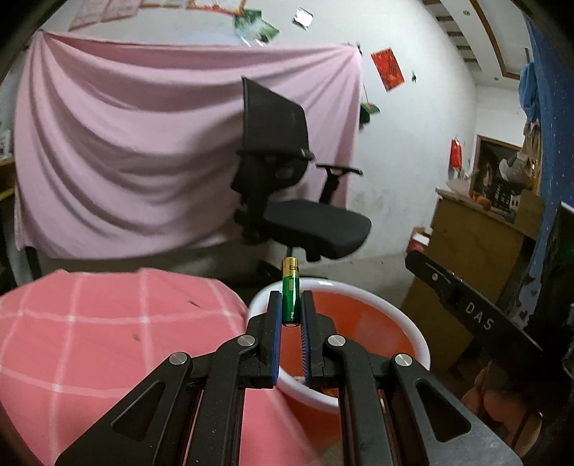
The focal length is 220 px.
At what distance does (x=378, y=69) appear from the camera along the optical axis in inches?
43.73

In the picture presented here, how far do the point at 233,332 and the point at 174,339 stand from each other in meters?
0.069

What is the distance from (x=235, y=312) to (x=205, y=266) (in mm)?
895

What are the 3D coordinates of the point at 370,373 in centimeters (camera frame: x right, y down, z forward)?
(2.6, 4.1, 5.6)

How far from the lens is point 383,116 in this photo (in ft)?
4.225

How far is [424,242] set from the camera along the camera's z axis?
79.54 inches

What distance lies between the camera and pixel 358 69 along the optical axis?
3.206 ft

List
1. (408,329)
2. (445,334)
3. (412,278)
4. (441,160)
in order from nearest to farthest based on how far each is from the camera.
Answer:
(408,329), (445,334), (412,278), (441,160)

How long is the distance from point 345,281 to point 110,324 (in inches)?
52.05

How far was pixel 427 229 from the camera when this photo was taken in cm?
225.4

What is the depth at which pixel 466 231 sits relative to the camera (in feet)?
2.021

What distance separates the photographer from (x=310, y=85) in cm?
93.5

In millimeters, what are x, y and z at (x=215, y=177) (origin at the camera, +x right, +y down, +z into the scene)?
(-317, -281, 900)

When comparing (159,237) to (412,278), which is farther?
(412,278)

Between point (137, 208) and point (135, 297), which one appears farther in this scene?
point (137, 208)

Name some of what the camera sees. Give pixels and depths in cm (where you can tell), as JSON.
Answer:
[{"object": "black office chair", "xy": [287, 179], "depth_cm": 99.7}, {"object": "wooden cabinet", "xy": [477, 258]}, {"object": "large pink sheet", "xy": [144, 143], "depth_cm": 66.4}, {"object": "pink checked cloth", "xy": [90, 333]}, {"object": "red bin", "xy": [362, 319], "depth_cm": 39.0}]

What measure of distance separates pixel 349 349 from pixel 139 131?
0.956m

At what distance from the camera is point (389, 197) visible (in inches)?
64.64
